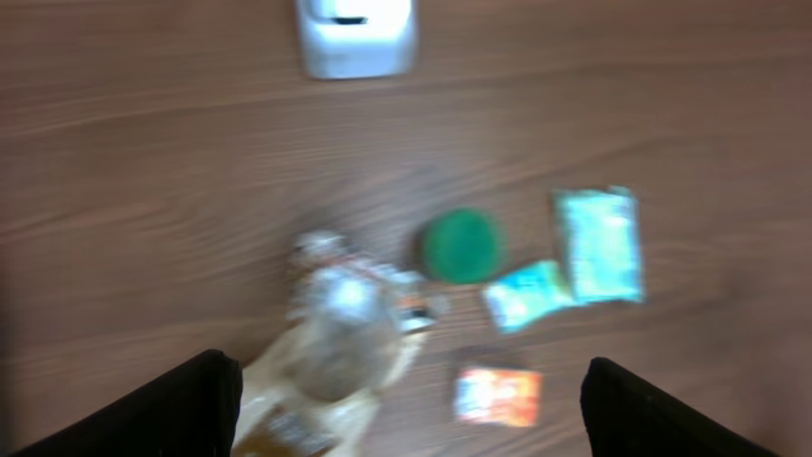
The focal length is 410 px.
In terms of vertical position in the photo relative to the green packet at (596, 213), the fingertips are further down.
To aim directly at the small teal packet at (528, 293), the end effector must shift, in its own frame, down.
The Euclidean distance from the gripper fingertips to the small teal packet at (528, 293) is 339 mm.
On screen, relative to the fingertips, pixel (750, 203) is higher.
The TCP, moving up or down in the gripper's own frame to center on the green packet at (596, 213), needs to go 105 mm down.
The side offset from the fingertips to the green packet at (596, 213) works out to 202 mm to the right.
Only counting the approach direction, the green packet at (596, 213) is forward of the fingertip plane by 331 mm.
